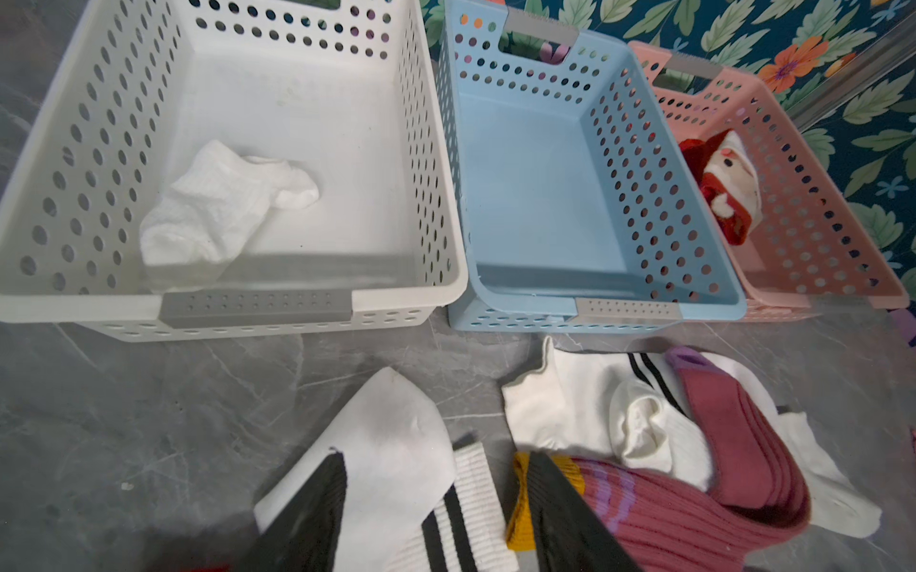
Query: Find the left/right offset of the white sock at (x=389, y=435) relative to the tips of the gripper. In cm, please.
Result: left 3.3
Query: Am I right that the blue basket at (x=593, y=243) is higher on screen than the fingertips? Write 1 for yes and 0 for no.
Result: 1
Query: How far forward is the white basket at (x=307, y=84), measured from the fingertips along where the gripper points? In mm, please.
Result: 298
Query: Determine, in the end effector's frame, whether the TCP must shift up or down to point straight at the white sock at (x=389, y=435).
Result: down
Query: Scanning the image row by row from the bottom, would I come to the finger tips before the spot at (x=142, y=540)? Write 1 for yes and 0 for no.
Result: 0
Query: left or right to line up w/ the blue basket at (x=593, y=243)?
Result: right
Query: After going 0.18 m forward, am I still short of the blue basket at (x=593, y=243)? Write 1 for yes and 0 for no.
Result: 1
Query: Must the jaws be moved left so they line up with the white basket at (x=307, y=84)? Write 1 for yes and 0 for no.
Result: 1
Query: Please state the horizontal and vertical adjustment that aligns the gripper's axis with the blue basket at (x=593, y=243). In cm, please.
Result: right 15.6, down 2.3
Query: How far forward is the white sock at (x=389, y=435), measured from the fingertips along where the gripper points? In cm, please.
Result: 7.7
